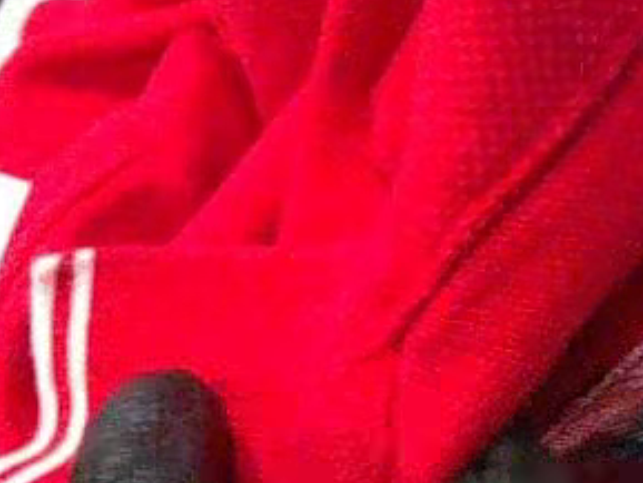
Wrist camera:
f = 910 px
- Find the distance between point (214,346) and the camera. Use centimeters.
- 10.0 centimeters
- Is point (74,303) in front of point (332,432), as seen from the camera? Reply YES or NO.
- NO
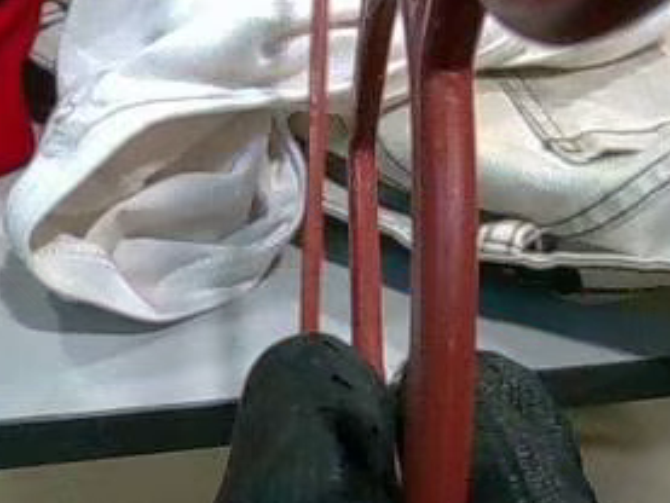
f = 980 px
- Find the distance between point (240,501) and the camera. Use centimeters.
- 6.5 centimeters
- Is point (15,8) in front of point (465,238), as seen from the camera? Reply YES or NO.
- NO
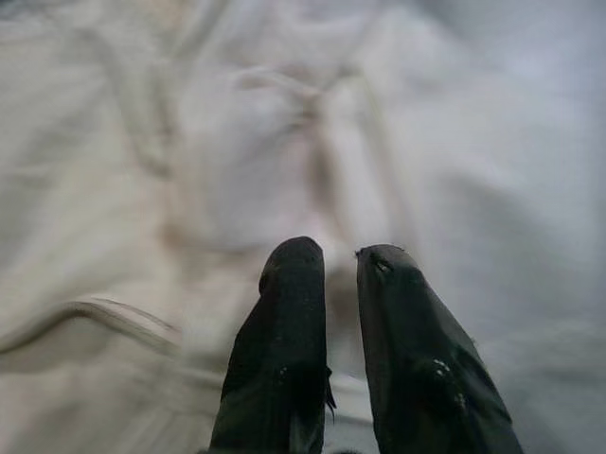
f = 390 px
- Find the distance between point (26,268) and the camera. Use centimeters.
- 14.9 centimeters
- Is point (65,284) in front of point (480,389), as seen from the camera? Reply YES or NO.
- NO
